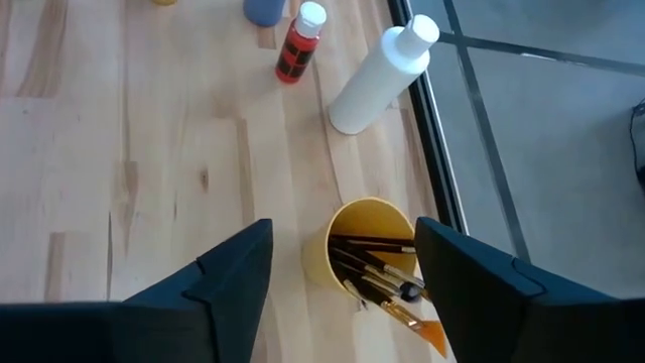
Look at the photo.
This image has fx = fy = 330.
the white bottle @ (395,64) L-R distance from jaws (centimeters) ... right: 5
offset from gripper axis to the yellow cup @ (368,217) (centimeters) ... right: 3, then down: 8
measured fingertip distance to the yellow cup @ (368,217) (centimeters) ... 18
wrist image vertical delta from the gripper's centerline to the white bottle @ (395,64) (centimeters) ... up: 5
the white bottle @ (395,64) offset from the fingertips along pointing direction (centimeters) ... 20
